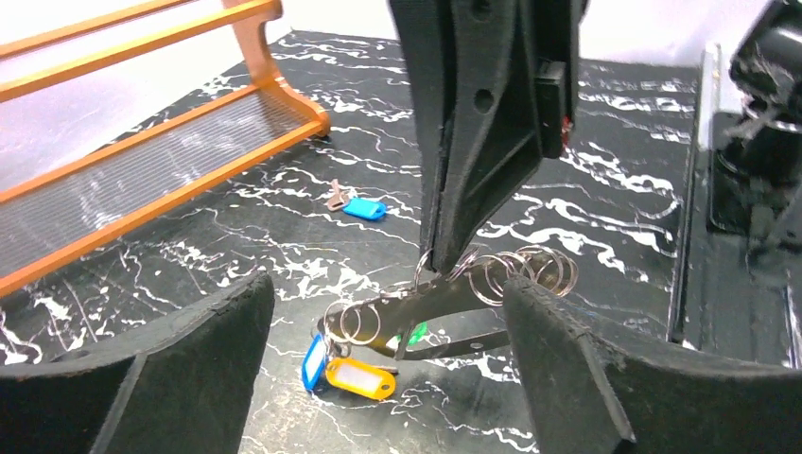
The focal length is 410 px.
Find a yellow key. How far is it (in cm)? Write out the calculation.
Location: (352, 375)
Opposite edges: (327, 367), (393, 390)
Span in pixels = √((393 − 327)² + (390 − 367)²) = 70 px
Physical span ≈ 4.7 cm
Distance = focal length × physical span ÷ span in pixels = 410 × 4.7 ÷ 70 = 27.5 cm
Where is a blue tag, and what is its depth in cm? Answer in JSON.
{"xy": [363, 208], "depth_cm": 40.9}
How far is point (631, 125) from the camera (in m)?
0.469
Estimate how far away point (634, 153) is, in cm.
43.1
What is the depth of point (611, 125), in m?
0.474
